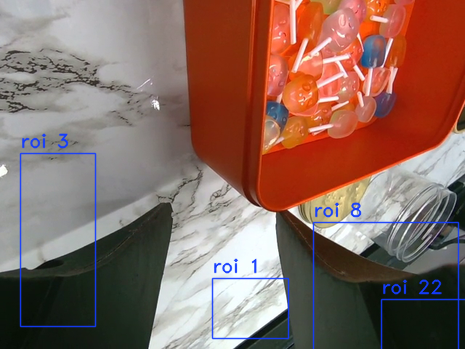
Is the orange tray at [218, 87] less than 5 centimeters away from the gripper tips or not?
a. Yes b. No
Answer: b
